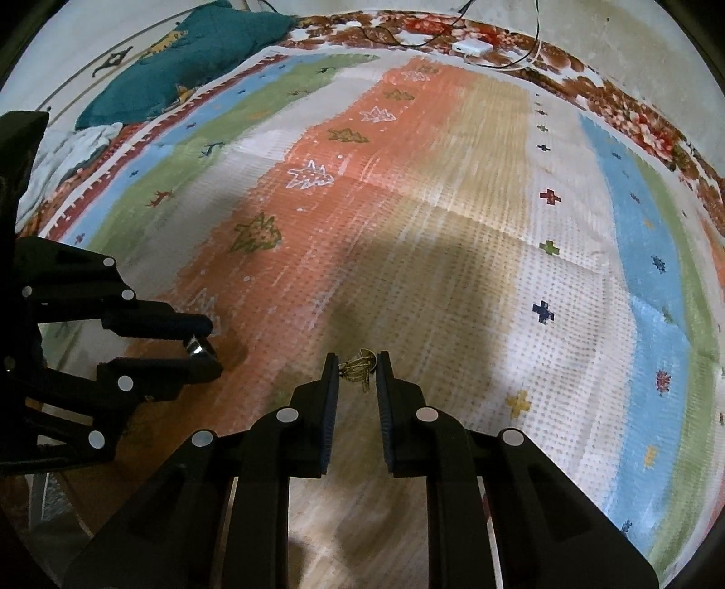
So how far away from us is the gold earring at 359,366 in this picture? Somewhere near 5.2 in.
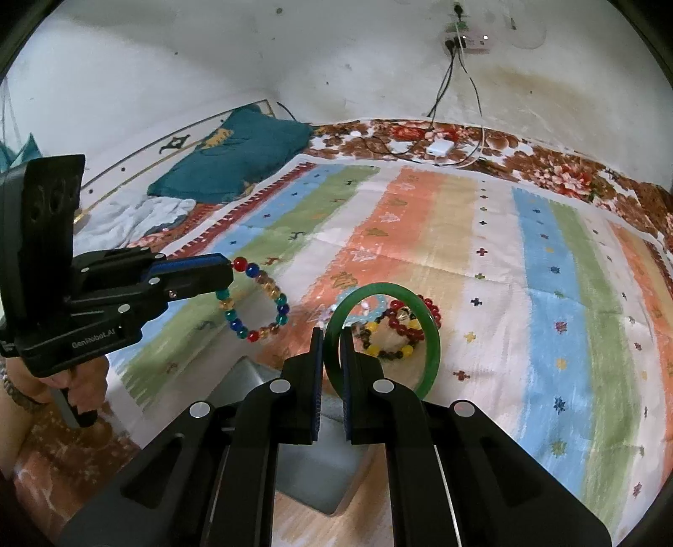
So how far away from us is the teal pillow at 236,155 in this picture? Somewhere near 29.1 in.
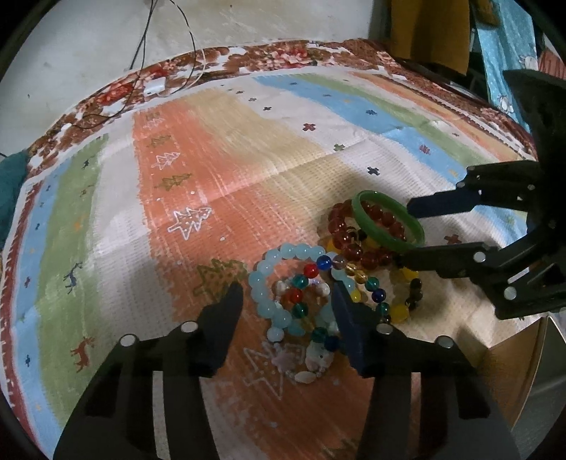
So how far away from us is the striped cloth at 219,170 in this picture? Somewhere near 8.7 in.
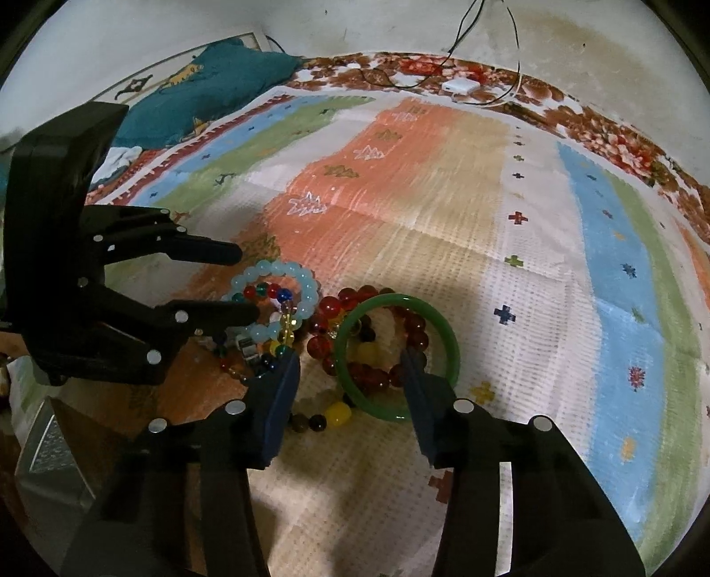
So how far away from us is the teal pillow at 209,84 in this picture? Somewhere near 19.2 in.
